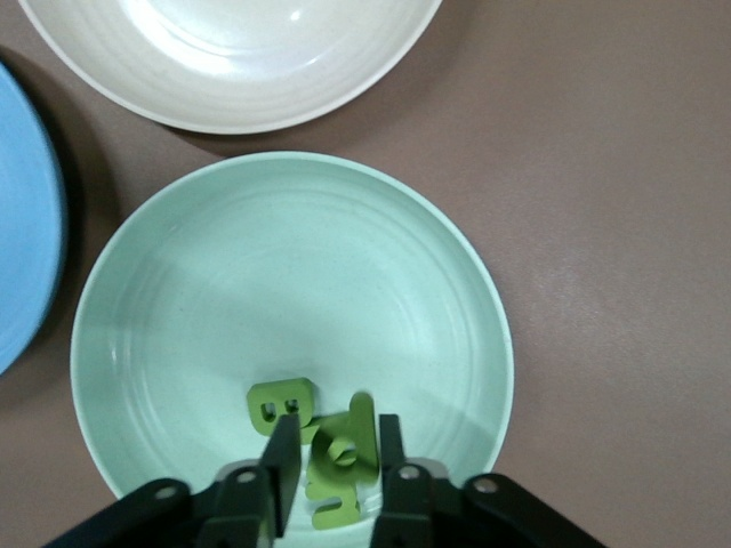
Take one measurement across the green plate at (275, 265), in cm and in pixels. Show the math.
Actual size ≈ 18.8 cm
Edges: (74, 328), (502, 312)
Size in pixels = √((502 - 74)² + (328 - 312)²) = 428 px
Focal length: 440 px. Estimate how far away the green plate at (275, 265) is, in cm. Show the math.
Distance = focal length · actual size / size in pixels = 440 · 18.8 / 428 = 19.3 cm
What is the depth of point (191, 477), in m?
0.22
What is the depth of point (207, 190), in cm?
19.5
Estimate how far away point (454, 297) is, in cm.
20.5
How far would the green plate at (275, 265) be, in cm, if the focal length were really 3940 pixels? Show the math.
Distance = focal length · actual size / size in pixels = 3940 · 18.8 / 428 = 173.1 cm
